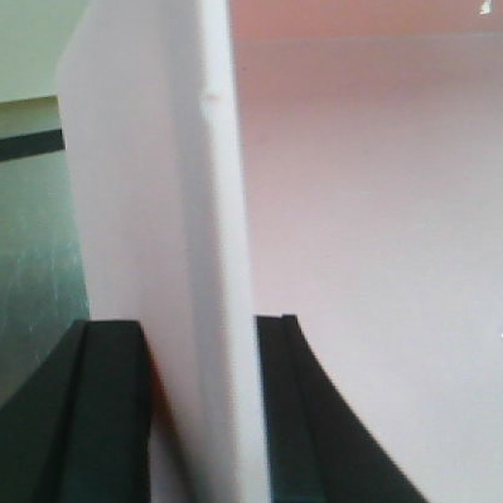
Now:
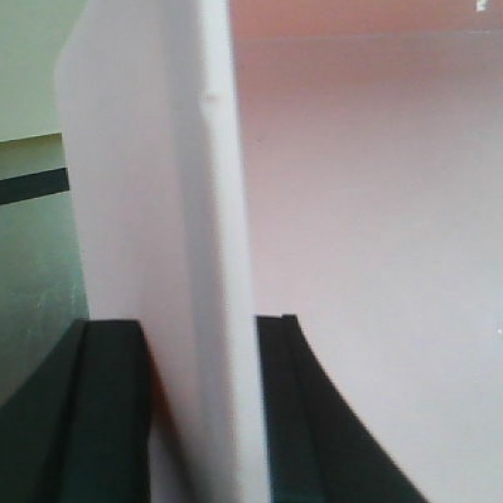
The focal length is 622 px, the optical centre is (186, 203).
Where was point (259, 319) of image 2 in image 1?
on the gripper
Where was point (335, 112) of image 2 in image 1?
[330, 96]
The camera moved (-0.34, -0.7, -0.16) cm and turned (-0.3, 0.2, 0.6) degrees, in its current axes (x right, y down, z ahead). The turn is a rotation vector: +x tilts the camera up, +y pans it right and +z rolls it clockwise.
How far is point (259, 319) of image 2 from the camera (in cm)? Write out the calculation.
Match in image 1: it moves with the camera, so can't triangulate
Estimated depth ≈ 9.4 cm
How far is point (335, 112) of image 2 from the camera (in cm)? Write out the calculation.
Match in image 1: (330, 96)
Lens distortion: small
Corrected for the turn = (330, 96) rotated by (0.3, -0.2, -0.6) degrees = (327, 91)
Shift in y = 91 - 112 = -21 px
Pixels from centre = 91 - 203 = -112 px
Depth = (focal length · move down - pixels from centre · move ahead) / shift = (622 · (-0.7) - (-112) · (-0.16)) / (-21) = (-435.4 - 17.92) / (-21) = -453.32 / (-21) = 21.6 cm
